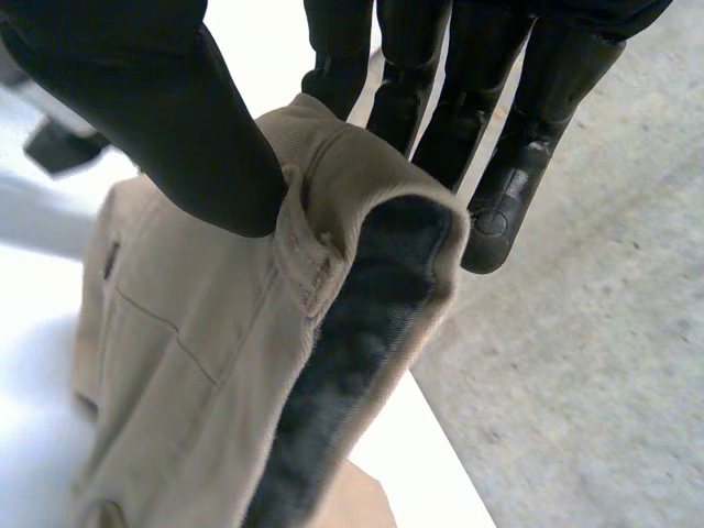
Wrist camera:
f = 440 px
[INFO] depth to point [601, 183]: 687 millimeters.
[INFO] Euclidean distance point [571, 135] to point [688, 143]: 159 millimeters.
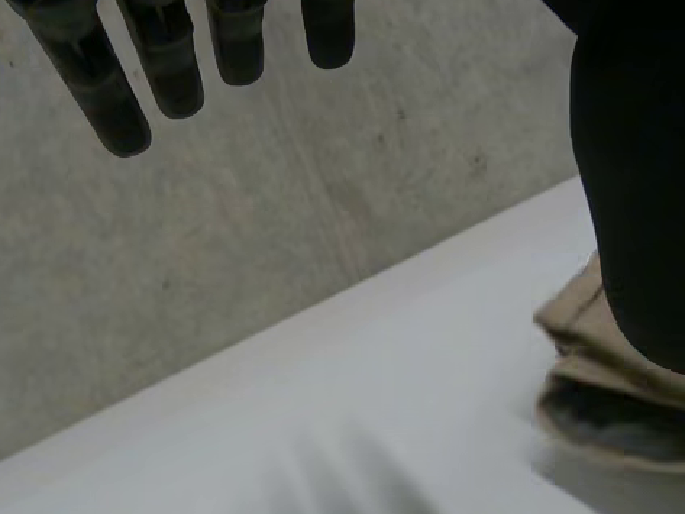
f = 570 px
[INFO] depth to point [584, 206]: 668 millimeters.
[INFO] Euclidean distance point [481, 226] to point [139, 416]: 463 millimeters.
